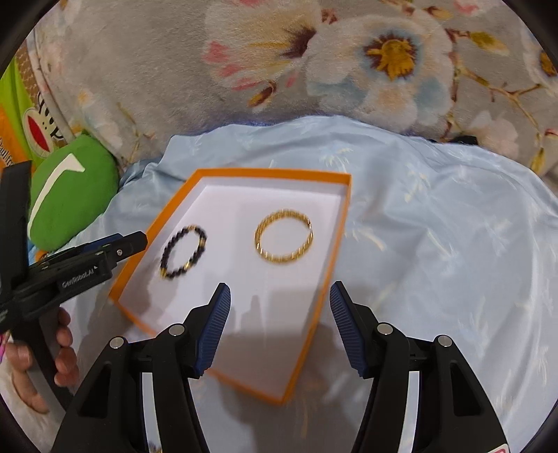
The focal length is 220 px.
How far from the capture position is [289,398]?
11.8 cm

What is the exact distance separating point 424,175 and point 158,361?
10.51 inches

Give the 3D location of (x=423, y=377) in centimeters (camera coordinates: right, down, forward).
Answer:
(5.3, 5.3, 5.3)

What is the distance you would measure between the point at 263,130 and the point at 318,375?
0.299 metres

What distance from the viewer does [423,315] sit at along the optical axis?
0.134 metres

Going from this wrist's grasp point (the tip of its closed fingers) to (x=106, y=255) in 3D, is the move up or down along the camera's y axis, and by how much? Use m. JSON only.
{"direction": "up", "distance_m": 0.021}

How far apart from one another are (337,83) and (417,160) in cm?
15.0

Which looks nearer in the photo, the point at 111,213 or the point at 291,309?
the point at 291,309

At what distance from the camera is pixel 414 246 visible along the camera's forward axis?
0.168 meters

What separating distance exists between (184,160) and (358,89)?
28.8 cm

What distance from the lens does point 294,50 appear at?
20.4 centimetres

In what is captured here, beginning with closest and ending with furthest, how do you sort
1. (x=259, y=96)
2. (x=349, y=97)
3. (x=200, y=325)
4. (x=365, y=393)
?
(x=200, y=325) < (x=365, y=393) < (x=349, y=97) < (x=259, y=96)

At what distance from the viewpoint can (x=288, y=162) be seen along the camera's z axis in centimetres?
25.8

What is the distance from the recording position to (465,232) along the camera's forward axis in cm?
16.0

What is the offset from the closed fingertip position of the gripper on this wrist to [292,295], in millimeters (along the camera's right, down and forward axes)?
(9, 15, 47)

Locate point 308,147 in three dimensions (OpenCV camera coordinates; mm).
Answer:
(35, -109, 253)

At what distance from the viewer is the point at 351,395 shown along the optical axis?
11.2cm

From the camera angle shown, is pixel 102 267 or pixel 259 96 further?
pixel 259 96

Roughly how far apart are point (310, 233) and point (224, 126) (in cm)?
22.7

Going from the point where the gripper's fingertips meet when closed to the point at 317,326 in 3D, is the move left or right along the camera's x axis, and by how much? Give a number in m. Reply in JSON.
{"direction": "right", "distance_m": 0.027}

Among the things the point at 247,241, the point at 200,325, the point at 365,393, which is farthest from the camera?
the point at 247,241

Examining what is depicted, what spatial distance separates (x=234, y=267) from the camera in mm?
206

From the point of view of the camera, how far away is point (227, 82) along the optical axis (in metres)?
0.259

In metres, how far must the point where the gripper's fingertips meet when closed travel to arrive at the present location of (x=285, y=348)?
0.052

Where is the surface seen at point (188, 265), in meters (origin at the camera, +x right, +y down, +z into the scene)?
(-0.098, 0.033, 0.215)

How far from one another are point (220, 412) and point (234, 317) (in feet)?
0.273

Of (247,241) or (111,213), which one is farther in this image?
(111,213)
